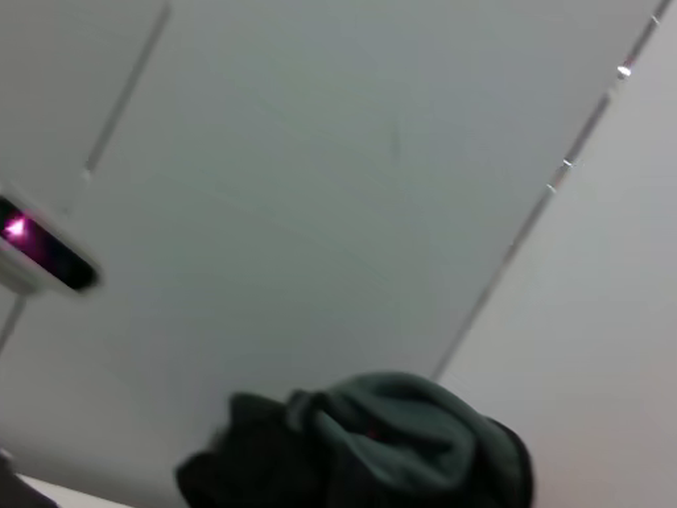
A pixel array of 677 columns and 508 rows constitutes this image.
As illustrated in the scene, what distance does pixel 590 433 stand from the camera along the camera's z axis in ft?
2.091

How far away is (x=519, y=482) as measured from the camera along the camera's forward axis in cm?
57.3

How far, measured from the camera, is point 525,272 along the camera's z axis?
30.21 inches

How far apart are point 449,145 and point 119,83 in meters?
0.298

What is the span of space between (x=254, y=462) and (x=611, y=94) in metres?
0.487

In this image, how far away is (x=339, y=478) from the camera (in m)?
0.520

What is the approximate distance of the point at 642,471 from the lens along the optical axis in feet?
1.927

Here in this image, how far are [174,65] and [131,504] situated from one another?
41.4 centimetres

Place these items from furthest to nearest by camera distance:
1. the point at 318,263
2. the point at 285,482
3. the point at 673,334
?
the point at 318,263 → the point at 673,334 → the point at 285,482

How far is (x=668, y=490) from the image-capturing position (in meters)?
0.565

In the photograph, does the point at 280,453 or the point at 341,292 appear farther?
the point at 341,292

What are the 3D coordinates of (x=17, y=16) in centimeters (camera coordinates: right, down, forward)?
(-24.3, -18.0, 60.0)

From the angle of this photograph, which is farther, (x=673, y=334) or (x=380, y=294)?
(x=380, y=294)

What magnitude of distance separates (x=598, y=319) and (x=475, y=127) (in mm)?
204

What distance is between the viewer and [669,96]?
2.294 ft

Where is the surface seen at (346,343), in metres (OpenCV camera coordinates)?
(0.008, 0.087, 0.776)

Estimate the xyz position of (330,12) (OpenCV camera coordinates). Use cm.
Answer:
(-0.7, -20.5, 67.3)

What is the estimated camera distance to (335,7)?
67.3 cm

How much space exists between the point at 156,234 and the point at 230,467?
0.268 m

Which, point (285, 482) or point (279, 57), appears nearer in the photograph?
point (285, 482)

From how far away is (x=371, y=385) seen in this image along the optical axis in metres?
0.587

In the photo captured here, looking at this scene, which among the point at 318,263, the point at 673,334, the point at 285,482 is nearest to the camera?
the point at 285,482

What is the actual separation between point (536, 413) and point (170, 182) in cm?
37.0
